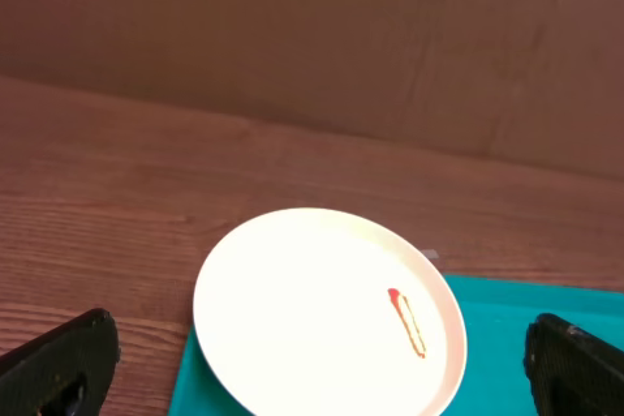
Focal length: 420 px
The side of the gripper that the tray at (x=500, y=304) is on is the right.
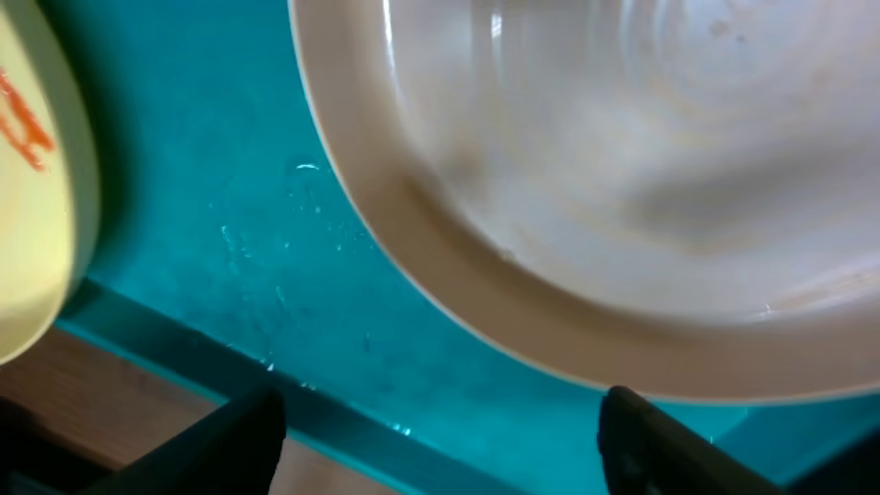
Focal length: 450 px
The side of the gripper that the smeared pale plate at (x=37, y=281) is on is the left.
